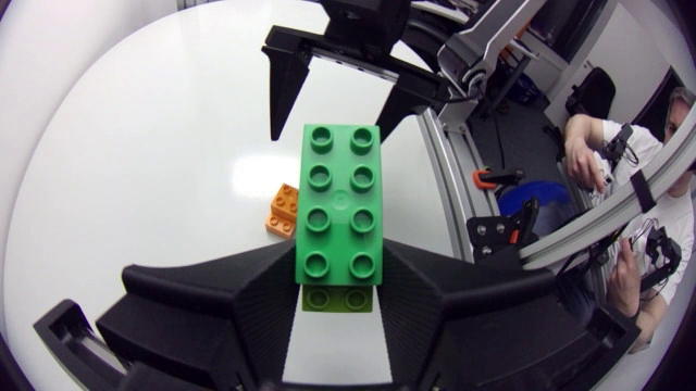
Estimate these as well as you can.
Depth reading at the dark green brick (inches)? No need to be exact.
approximately 4 in
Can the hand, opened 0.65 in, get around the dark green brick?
no
